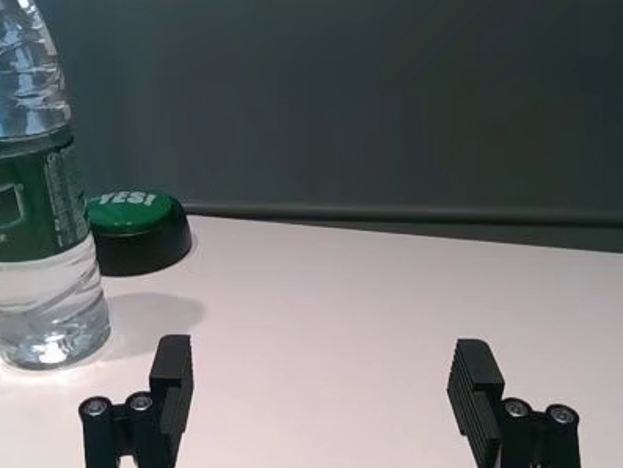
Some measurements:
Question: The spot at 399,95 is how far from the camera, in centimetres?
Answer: About 96.9 cm.

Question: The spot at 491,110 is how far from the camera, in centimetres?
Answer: About 97.4 cm.

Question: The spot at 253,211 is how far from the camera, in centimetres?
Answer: About 82.4 cm.

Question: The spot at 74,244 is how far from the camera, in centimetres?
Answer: About 30.7 cm.

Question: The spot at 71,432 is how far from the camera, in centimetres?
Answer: About 28.2 cm.

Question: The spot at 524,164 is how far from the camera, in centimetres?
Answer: About 101.2 cm.

